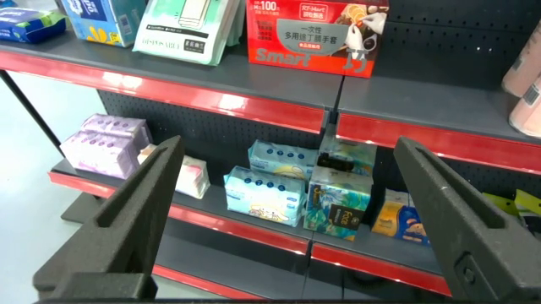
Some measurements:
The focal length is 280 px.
what is distance of pixel (277, 215) to the camera
(Unit: centimetres) Leave out the unit.
Answer: 71.6
Which sits in front relative to the camera, pixel (215, 130) or pixel (204, 221)?
Answer: pixel (204, 221)
Find the distance between pixel (504, 67) and the camera. (Unit: centimetres) Leave out the unit.
Answer: 54.6
Looking at this photo, is pixel (320, 287) farther from the camera than pixel (277, 239)? Write 1 for yes and 0 for no.
Answer: 1
Say how far pixel (494, 40) is from pixel (215, 130). (Unit: centimetres) Leave out the unit.
Answer: 72.7
From where this photo was taken, how far away is pixel (494, 40) in centimetres? Leave out the unit.
Answer: 55.9
Q: distance between pixel (204, 221) and pixel (277, 215) in centimetres? Leave out the unit.
Answer: 20.5
